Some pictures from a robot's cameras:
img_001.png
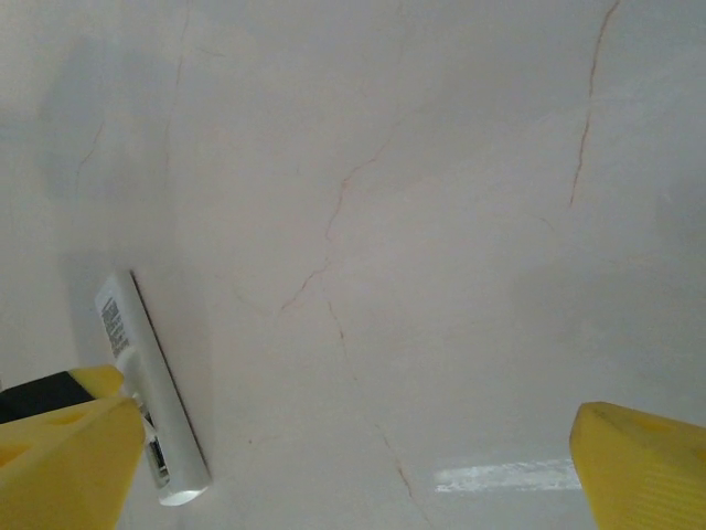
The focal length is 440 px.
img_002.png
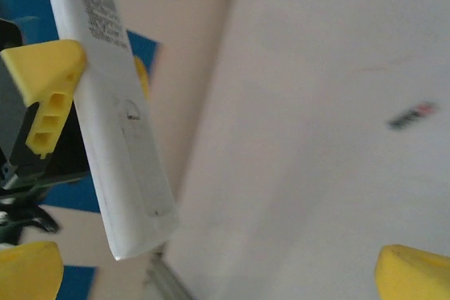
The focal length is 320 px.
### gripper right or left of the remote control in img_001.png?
Right.

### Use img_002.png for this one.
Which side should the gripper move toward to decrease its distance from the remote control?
Left.

